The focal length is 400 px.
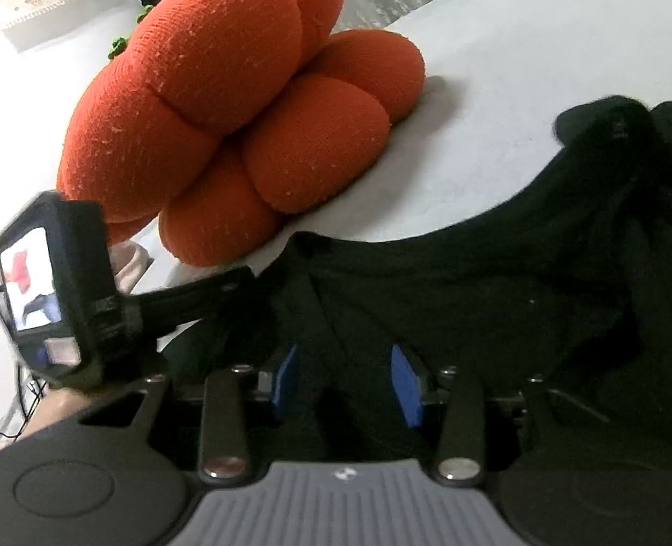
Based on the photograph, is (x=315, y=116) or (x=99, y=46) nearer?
(x=315, y=116)

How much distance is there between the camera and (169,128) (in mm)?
228

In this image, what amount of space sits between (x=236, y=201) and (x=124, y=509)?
0.281 metres

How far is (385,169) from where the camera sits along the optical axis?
0.305 metres

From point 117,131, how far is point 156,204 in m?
0.068

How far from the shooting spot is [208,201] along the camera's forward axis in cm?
30.5

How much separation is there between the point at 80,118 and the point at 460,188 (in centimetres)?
25.8

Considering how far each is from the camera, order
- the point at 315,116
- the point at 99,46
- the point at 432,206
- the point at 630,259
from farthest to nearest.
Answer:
1. the point at 99,46
2. the point at 315,116
3. the point at 432,206
4. the point at 630,259

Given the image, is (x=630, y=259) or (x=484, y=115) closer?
(x=630, y=259)

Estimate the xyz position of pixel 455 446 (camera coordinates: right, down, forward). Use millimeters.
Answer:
(21, 30, 63)

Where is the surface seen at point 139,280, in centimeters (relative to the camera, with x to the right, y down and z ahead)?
(-34.7, 1.6, 64.7)

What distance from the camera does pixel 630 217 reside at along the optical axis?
10.3cm

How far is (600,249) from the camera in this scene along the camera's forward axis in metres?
0.107

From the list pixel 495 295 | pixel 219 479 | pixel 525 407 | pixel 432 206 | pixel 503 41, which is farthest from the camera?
pixel 503 41

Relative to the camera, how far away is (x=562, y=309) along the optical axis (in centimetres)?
10.9

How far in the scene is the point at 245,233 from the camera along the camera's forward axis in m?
0.318

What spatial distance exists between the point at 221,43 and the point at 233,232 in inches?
6.04

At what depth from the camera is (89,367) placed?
0.512 feet

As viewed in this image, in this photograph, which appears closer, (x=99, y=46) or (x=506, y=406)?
(x=506, y=406)

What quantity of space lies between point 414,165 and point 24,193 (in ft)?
5.630

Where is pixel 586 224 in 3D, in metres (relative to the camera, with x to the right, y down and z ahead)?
(0.083, -0.015, 0.114)

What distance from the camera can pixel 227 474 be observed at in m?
0.056

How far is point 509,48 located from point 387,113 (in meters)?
0.160
